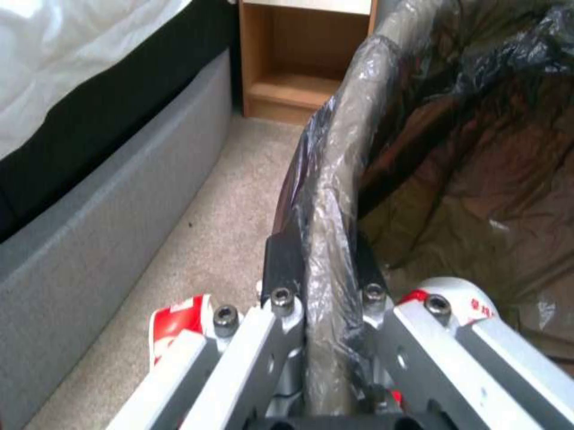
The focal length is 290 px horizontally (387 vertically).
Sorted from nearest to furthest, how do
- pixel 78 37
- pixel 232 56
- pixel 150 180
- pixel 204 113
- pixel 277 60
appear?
pixel 78 37, pixel 150 180, pixel 204 113, pixel 232 56, pixel 277 60

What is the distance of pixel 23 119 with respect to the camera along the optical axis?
0.289 meters

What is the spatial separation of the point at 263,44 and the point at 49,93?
833 millimetres

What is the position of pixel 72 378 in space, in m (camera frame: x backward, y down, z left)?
(-0.414, 0.174, 0.307)

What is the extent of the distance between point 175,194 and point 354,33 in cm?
83.4

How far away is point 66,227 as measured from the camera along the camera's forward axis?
1.198ft

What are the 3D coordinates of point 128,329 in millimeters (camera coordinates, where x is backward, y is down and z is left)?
(-466, 135, 254)

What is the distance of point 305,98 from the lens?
97.9cm

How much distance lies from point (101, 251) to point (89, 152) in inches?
4.20

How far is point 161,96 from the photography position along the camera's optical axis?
1.738ft

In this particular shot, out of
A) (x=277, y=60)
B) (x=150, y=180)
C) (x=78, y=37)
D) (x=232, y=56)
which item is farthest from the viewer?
(x=277, y=60)

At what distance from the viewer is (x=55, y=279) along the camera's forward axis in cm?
36.2

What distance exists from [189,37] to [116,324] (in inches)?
17.61

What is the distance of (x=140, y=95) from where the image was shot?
18.72 inches

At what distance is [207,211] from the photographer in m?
0.653

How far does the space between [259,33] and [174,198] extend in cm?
62.6

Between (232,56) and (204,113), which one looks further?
(232,56)

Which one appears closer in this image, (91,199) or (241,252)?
(91,199)

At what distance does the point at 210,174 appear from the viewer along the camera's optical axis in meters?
0.737

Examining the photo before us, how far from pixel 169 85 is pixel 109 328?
0.339m

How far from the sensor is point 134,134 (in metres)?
0.483

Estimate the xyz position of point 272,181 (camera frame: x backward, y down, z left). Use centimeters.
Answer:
(-73.9, -6.7, 3.5)

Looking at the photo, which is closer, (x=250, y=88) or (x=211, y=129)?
(x=211, y=129)
